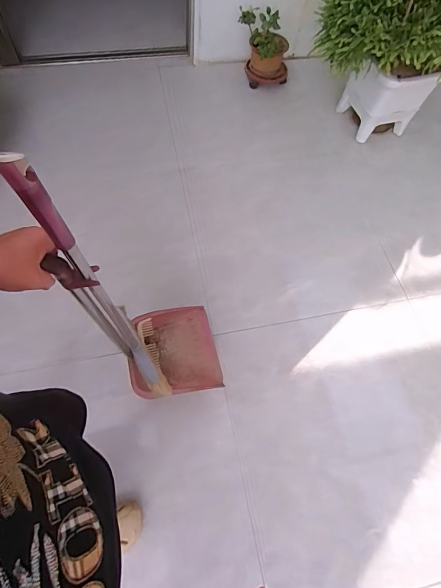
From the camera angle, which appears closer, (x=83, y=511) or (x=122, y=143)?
(x=83, y=511)

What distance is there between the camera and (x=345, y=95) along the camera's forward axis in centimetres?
175.6

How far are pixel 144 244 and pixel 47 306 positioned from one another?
1.515ft

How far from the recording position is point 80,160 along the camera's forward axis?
1601 mm

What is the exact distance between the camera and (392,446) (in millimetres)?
1294

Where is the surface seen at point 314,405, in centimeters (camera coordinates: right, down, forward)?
(31.1, 35.2, 130.9)

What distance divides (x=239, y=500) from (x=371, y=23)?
168.9 centimetres

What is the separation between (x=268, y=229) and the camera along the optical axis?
1.57 m

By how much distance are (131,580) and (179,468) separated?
0.28 m

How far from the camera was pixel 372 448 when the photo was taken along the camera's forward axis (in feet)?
4.21

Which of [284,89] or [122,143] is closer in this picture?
[122,143]

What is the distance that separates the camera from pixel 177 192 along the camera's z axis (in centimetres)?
166.3

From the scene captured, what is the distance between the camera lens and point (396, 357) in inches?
55.45

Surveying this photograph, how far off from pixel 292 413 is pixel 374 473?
0.30 metres

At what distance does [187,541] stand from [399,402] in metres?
0.80

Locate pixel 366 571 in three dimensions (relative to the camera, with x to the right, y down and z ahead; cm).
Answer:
(40.6, 75.5, 117.5)

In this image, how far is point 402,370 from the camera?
4.557ft

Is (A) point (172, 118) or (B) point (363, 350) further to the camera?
(A) point (172, 118)

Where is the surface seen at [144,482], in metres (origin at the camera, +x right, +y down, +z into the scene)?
(-0.233, 0.551, 1.220)

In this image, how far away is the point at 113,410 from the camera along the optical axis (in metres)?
1.30

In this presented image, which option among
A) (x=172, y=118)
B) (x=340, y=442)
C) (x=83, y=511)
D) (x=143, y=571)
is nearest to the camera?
(x=83, y=511)

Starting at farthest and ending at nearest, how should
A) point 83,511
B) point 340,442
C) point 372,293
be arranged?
point 372,293
point 340,442
point 83,511

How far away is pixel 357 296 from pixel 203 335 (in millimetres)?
657
